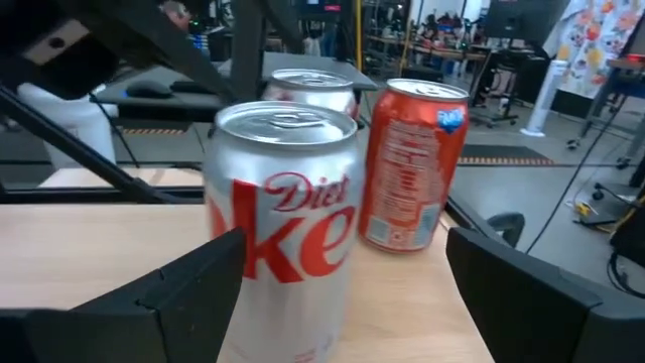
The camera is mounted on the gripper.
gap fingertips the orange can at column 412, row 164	12 centimetres
